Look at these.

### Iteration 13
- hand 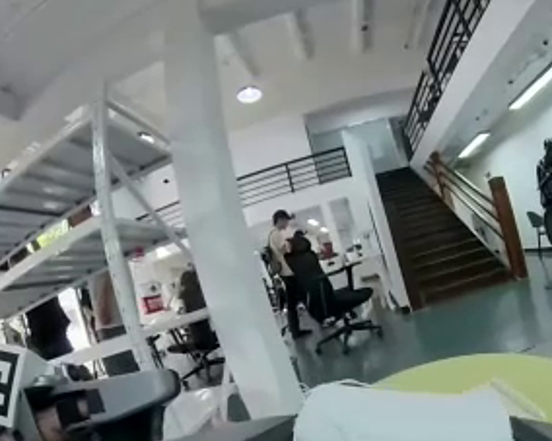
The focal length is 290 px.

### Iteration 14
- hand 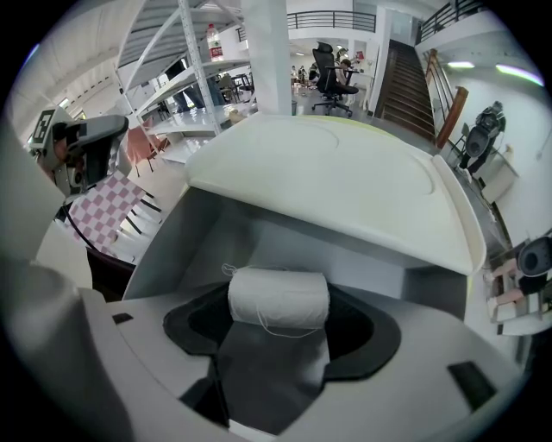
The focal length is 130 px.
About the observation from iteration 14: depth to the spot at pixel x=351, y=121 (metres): 0.33
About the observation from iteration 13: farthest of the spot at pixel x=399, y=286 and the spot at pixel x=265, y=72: spot at pixel x=265, y=72
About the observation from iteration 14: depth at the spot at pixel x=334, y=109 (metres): 1.78
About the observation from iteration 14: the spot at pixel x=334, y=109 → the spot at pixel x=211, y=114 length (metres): 2.18
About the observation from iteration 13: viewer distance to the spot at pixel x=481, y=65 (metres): 2.49
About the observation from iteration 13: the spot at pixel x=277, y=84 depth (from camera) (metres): 7.94
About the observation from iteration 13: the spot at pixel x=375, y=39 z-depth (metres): 7.06
